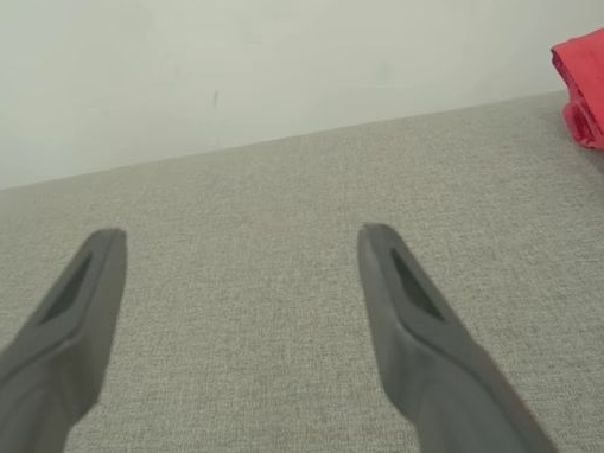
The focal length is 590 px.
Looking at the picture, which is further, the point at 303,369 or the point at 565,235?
the point at 565,235

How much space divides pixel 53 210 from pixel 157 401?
234mm

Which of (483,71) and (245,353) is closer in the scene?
(245,353)

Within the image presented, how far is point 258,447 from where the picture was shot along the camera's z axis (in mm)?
212

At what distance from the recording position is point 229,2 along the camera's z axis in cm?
59.4

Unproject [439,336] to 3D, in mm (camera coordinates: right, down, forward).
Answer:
(19, 15, 83)

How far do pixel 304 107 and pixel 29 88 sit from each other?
12.35 inches

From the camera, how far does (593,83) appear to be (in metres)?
0.34

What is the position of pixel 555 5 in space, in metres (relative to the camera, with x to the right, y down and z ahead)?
(0.252, -0.220, 0.590)

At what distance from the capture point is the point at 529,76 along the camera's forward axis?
0.62 meters

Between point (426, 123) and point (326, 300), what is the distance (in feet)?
0.74

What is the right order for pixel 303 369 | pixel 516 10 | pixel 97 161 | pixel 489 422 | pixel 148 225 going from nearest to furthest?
pixel 489 422
pixel 303 369
pixel 148 225
pixel 516 10
pixel 97 161

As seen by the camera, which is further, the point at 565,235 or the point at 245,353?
the point at 565,235

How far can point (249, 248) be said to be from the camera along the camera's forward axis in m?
0.32

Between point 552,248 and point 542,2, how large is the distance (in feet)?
1.33

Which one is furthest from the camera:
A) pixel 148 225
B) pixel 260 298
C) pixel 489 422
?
pixel 148 225

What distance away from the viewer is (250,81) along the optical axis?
63.3 centimetres

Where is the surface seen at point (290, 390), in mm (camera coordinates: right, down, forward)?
(-5, 66, 231)

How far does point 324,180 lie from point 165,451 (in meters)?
0.21

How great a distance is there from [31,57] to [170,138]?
175mm

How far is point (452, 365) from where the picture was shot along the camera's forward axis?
0.256ft

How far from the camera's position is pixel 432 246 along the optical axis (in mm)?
297

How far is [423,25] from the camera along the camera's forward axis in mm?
602
